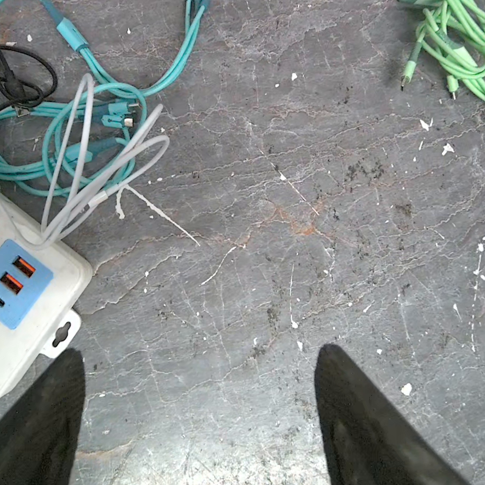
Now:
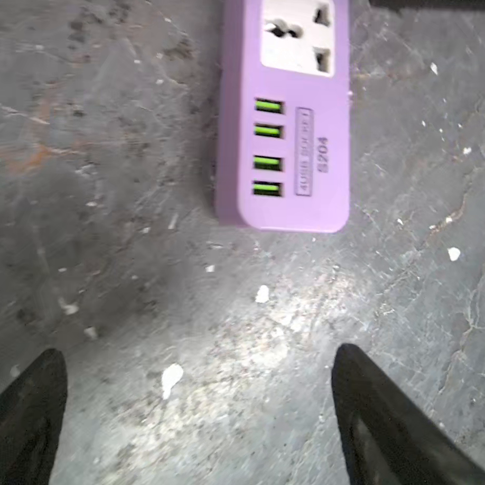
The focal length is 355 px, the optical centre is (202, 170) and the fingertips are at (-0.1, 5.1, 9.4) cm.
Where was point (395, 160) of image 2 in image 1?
out of view
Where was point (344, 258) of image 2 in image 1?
[471, 401]
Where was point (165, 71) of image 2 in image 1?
[392, 216]
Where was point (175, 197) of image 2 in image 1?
[373, 295]
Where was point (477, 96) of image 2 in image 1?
out of view
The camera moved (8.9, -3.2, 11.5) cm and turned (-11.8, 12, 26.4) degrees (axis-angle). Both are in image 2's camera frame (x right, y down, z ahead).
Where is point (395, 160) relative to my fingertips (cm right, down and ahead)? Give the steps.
Same point in image 1: out of view, so can't triangulate
Depth by eye: about 19.0 cm
Right of the camera: about 10.4 cm
Down from the camera: about -0.4 cm
From the fingertips = (right, down, depth) - fingertips = (10.4, -0.4, 19.0) - (-0.1, 5.1, 9.4) = (10.5, -5.5, 9.6) cm
Is that point where the fingertips would close? no
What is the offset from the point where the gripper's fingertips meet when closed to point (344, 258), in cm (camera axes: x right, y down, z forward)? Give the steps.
Same point in image 1: (471, 401)
Lens distortion: small, but non-square pixels can throw off triangulation
Depth by eye: about 17.6 cm
Right of the camera: about 7.1 cm
Down from the camera: about 4.1 cm
From the fingertips = (right, down, depth) - fingertips = (7.1, 4.1, 17.6) - (-0.1, 5.1, 9.4) = (7.2, -1.0, 8.2) cm
Is that point where the fingertips would close? no
